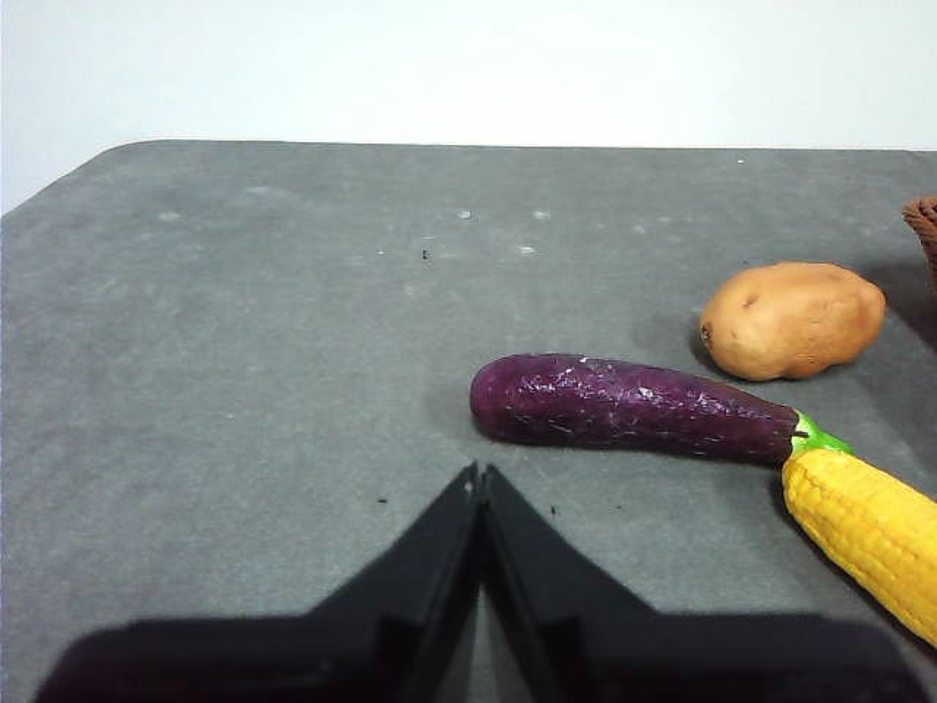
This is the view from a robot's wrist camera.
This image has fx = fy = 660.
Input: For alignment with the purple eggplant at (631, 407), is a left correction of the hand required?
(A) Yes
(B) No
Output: (B)
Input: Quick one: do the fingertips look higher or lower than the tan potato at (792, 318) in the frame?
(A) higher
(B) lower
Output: (B)
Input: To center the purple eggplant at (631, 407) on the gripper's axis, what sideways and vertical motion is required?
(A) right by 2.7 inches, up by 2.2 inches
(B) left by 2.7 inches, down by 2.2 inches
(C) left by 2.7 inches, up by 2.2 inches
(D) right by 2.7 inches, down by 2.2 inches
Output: (D)
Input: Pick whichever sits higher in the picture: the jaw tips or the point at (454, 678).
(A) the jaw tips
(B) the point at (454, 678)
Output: (A)
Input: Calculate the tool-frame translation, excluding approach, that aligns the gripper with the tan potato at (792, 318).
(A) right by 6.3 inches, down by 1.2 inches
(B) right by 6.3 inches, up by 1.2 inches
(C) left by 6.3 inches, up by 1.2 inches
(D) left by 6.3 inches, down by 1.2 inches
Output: (A)
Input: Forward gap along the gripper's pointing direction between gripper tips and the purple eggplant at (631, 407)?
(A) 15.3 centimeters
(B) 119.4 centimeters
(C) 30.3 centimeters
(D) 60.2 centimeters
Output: (A)
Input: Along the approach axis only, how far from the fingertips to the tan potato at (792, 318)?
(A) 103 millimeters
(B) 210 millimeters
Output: (B)
